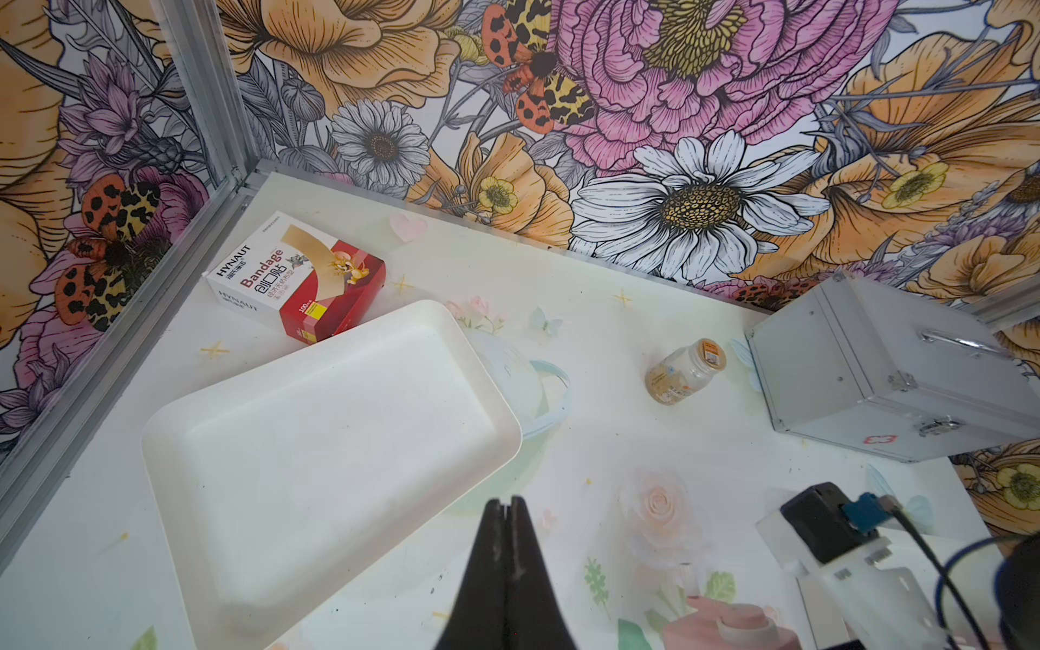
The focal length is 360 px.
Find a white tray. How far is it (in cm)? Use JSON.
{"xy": [314, 449], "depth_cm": 33.8}
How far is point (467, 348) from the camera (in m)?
0.406
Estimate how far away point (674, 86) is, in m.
0.407
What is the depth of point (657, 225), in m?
0.558
